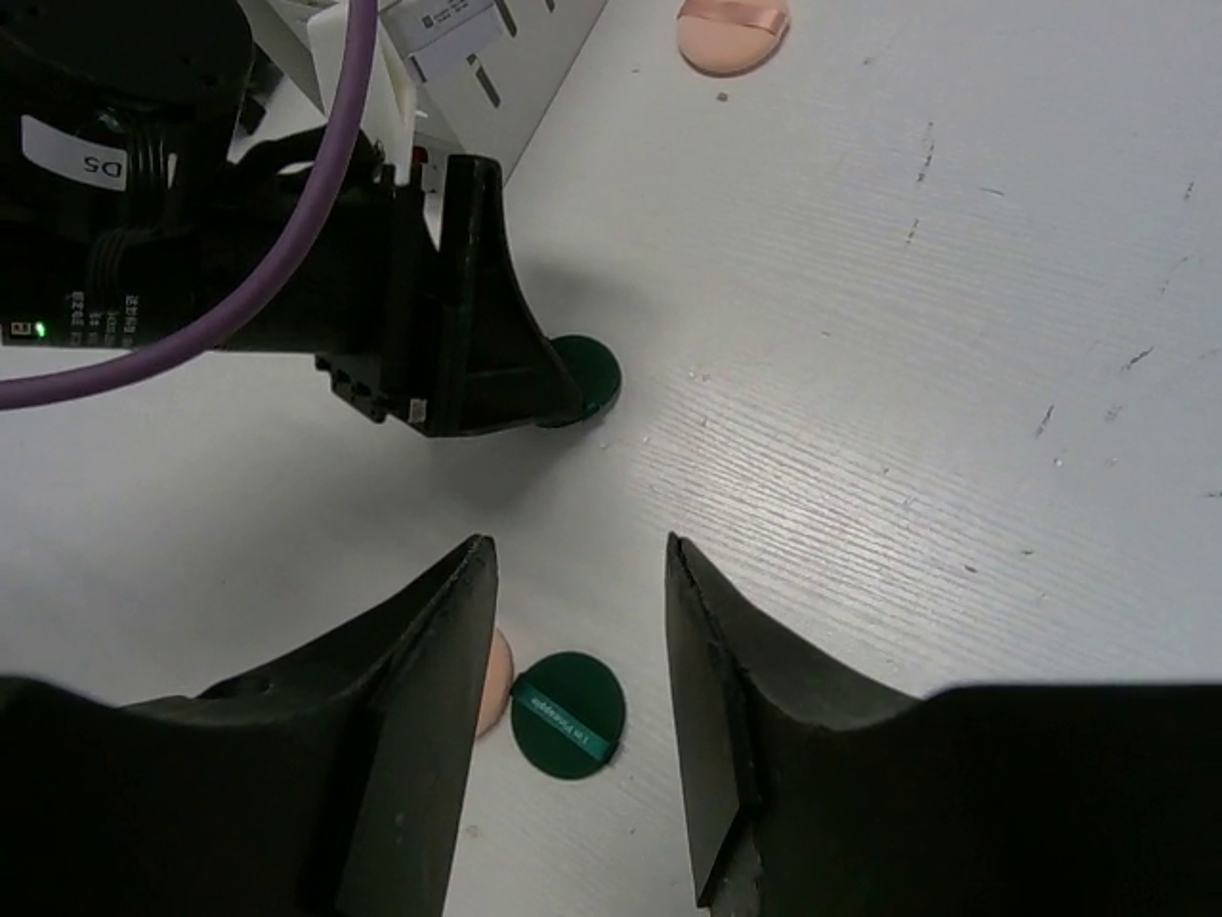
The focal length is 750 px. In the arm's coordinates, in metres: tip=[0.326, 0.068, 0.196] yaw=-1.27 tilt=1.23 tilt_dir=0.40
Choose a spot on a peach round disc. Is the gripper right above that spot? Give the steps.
Peach round disc: at (722, 48)
Where the gripper would land: (715, 645)
Error right in the picture ≈ 0.018 m
Error up in the picture ≈ 0.305 m
Picture right, in the arm's axes = (cos(yaw), sin(yaw)) = (cos(-1.27), sin(-1.27)) = (0.296, -0.955)
Picture up, in the arm's axes = (-sin(yaw), cos(yaw)) = (0.955, 0.296)
Move = error right × picture right + error up × picture up = 0.018 × (0.296, -0.955) + 0.305 × (0.955, 0.296) = (0.297, 0.073) m
Goal = tip + move = (0.326, 0.068) + (0.297, 0.073) = (0.623, 0.141) m
Length of the move = √(0.297² + 0.073²) = 0.306 m
Lined up (within 0.02 m)? 0.306 ≥ 0.02, so no
